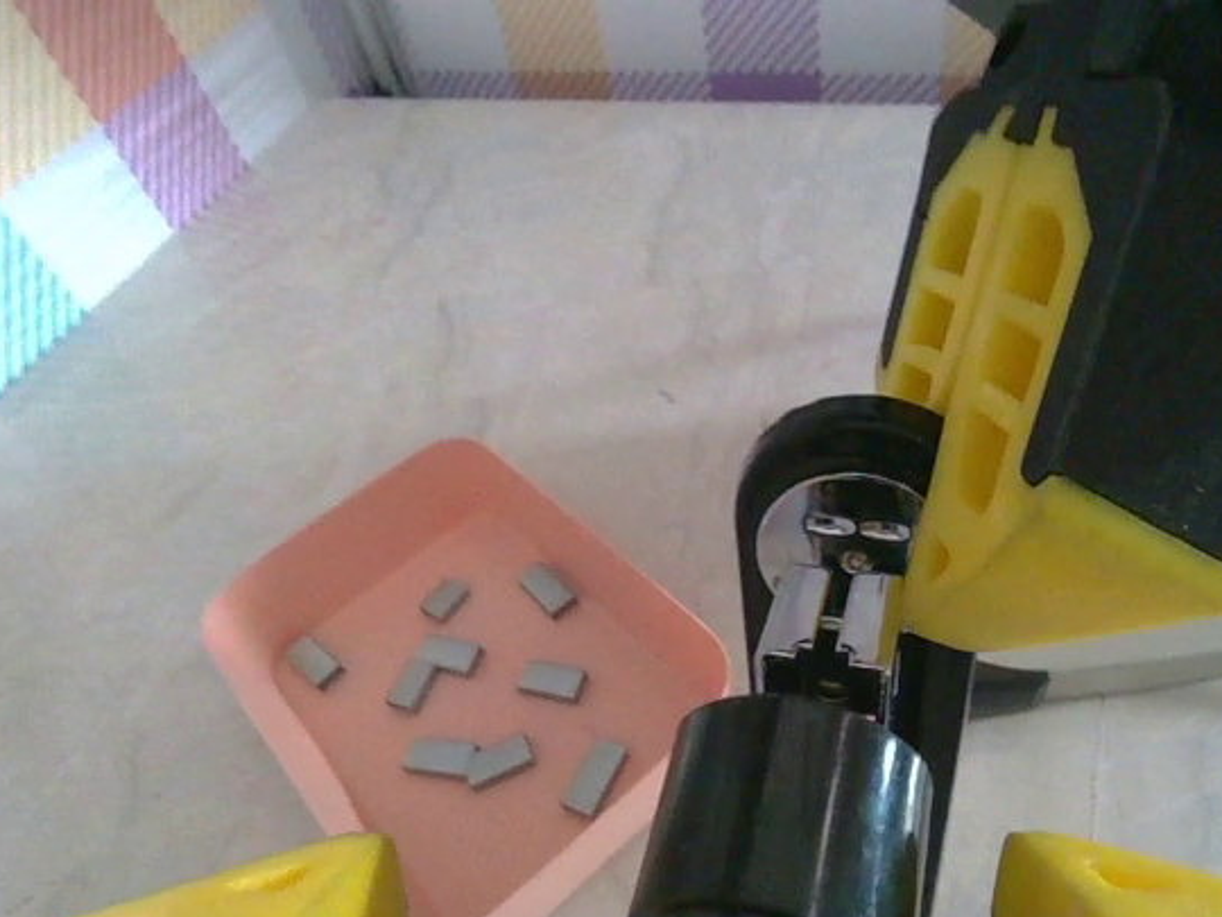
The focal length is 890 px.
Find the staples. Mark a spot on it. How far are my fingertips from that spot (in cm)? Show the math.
Where the fingertips would meet: pixel (698, 882), depth ≈ 9.3 cm
Staples: pixel (551, 682), depth ≈ 33.9 cm
Forward = object depth - fingertip depth = 33.9 - 9.3 = 24.6 cm
Right of the fingertips ≈ -5.4 cm
Down from the fingertips ≈ 1.7 cm
Total distance = √(forward² + right² + down²) = √(24.6² + (-5.4)² + 1.7²) = 25.2 cm
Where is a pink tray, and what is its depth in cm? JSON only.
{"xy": [286, 750], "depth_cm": 31.0}
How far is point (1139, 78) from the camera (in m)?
0.081
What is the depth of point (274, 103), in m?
0.683
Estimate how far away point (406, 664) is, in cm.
35.5
